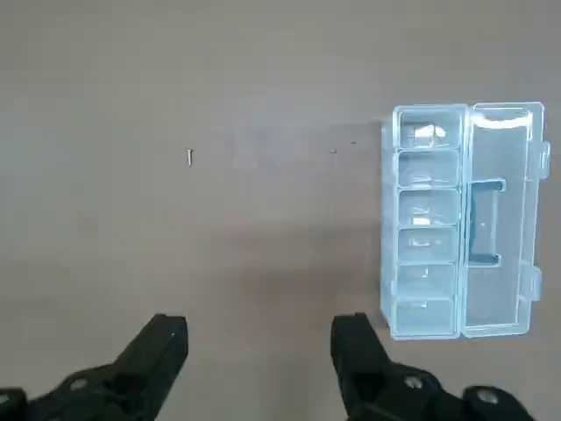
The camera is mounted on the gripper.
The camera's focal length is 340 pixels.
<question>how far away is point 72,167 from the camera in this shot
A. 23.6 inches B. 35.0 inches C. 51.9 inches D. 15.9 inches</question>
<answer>A. 23.6 inches</answer>
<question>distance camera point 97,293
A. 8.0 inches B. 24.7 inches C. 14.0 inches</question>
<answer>B. 24.7 inches</answer>
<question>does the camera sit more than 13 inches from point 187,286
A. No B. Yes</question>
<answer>B. Yes</answer>
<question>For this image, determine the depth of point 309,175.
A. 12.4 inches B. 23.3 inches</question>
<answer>B. 23.3 inches</answer>
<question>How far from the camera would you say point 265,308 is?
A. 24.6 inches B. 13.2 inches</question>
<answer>A. 24.6 inches</answer>
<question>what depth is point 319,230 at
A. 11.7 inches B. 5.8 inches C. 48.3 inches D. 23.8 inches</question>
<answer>D. 23.8 inches</answer>
